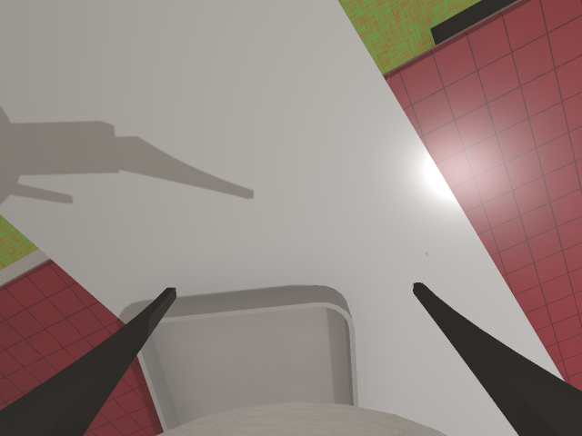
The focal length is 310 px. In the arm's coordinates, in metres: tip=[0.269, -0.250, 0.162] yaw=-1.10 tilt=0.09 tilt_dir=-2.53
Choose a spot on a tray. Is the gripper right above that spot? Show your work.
Tray: at (250, 352)
Going straight down, the gripper lands at: (291, 216)
Gap right in the picture ≈ -0.035 m
Gap up in the picture ≈ -0.112 m
Picture right, in the arm's axes = (cos(yaw), sin(yaw)) = (cos(-1.10), sin(-1.10)) = (0.454, -0.891)
Picture up, in the arm's axes = (-sin(yaw), cos(yaw)) = (0.891, 0.454)
Move = gap right × picture right + gap up × picture up = -0.035 × (0.454, -0.891) + (-0.112) × (0.891, 0.454) = (-0.116, -0.020) m
Goal = tip + move = (0.269, -0.250) + (-0.116, -0.020) = (0.153, -0.270) m
Length of the move = √((-0.116)² + (-0.020)²) = 0.118 m
Lined up (within 0.02 m)? 0.118 ≥ 0.02, so no
